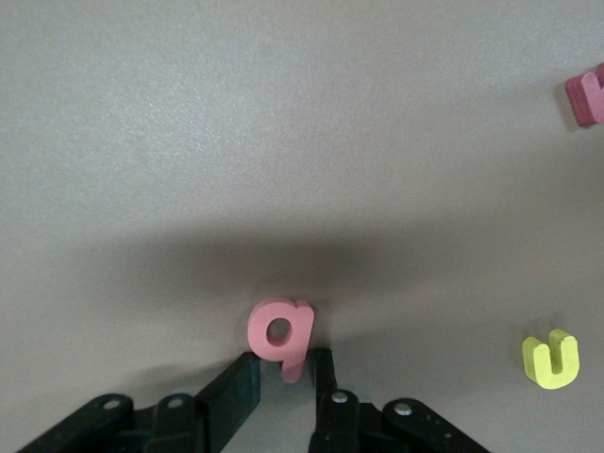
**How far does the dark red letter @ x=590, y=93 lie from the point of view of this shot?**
15.1 centimeters.

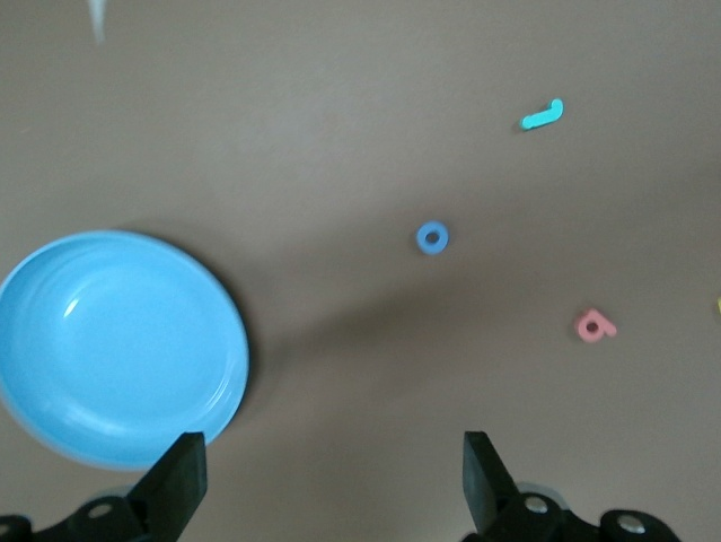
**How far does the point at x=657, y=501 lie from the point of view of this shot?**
41.5 centimeters.

